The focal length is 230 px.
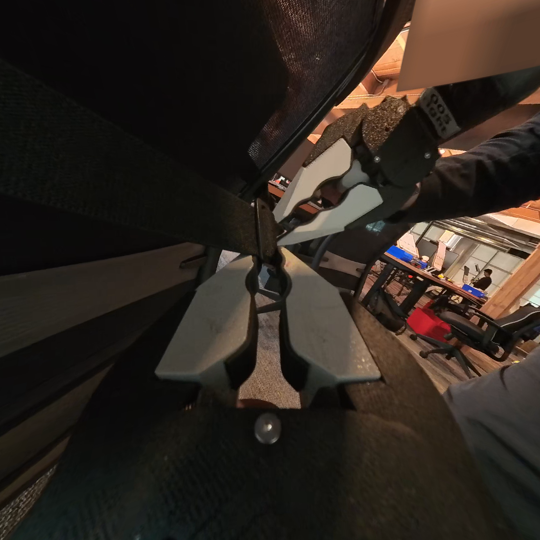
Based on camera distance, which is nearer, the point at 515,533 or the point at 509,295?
the point at 515,533

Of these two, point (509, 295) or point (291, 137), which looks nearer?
point (291, 137)

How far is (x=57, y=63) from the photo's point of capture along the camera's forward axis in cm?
12.4

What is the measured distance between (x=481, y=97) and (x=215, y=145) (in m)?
0.230

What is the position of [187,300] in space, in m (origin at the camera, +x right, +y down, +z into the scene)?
(-0.033, 0.012, 0.091)

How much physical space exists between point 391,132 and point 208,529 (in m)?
0.242

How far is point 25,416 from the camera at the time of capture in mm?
227

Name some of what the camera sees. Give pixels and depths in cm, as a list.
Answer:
- red box [426,321]: 279.5 cm
- dark webbing strap [175,201]: 8.3 cm
- thin slider buckle [258,231]: 12.7 cm
- distant person [483,280]: 436.2 cm

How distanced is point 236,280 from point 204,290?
0.57 inches

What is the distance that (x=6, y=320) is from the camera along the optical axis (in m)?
0.172

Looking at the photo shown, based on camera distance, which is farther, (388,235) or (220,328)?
(388,235)

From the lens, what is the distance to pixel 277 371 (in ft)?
3.660

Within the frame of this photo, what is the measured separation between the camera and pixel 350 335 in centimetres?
7.6

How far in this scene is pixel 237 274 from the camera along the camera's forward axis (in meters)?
0.105

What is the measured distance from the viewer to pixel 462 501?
0.135 ft

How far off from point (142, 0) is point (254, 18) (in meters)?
0.090

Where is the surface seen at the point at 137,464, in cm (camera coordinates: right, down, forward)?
(-2.6, 3.8, 4.5)

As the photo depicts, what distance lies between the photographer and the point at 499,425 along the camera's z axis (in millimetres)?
285
